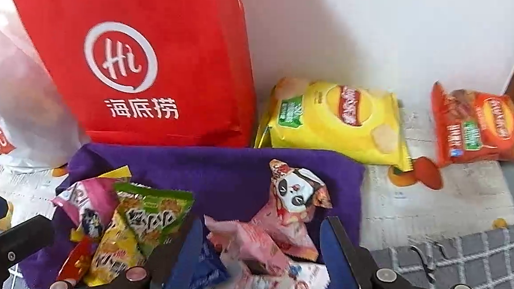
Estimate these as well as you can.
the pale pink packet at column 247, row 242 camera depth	22 cm
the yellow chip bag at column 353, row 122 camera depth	31 cm
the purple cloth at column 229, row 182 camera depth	31 cm
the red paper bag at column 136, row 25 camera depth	20 cm
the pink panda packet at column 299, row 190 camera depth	23 cm
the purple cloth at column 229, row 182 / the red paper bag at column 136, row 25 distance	19 cm
